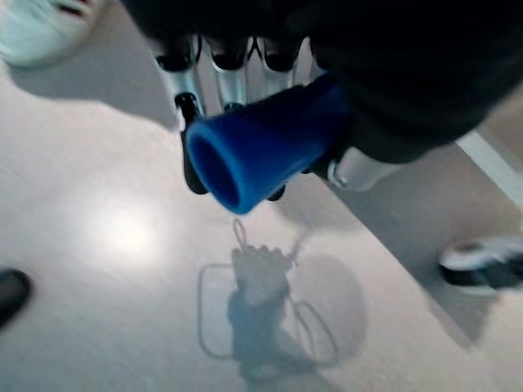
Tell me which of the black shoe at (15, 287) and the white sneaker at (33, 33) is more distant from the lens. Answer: That would be the white sneaker.
